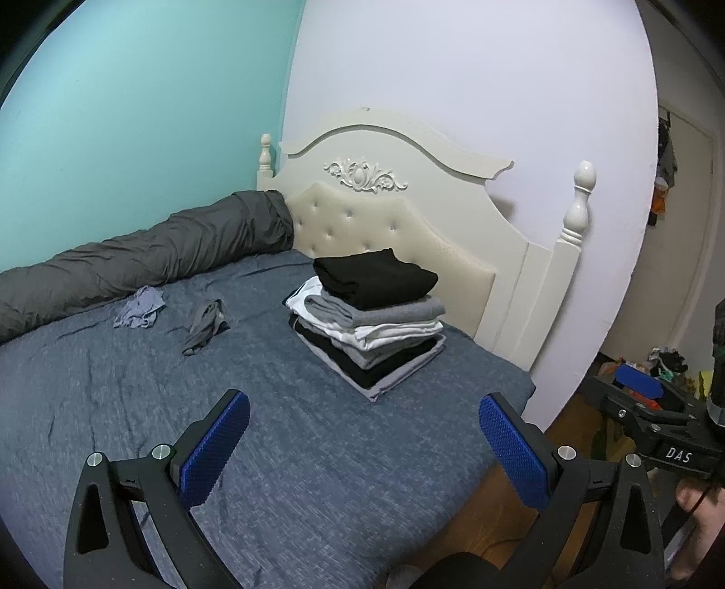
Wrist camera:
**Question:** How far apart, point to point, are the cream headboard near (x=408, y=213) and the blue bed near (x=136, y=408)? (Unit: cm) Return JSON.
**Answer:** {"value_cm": 90.4}

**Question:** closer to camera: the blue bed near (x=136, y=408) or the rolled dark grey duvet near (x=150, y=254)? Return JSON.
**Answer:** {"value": "blue bed"}

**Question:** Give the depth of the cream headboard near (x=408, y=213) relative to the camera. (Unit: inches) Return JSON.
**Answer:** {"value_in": 31.8}

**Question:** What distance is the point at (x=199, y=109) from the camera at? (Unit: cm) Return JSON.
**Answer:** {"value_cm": 89.4}

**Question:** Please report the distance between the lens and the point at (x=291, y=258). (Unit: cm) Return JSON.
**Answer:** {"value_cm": 116.5}

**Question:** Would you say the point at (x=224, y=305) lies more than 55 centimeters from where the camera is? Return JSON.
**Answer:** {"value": true}

